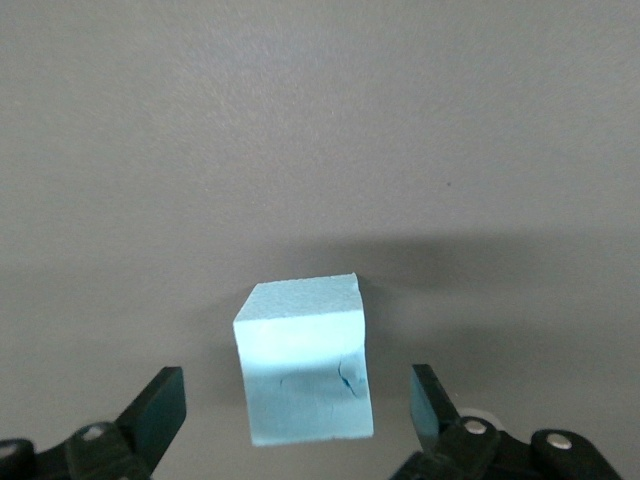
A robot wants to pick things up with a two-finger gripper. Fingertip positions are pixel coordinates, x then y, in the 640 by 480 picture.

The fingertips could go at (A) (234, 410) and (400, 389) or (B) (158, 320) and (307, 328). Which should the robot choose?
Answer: A

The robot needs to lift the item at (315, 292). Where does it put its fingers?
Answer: [[235, 357], [385, 342]]

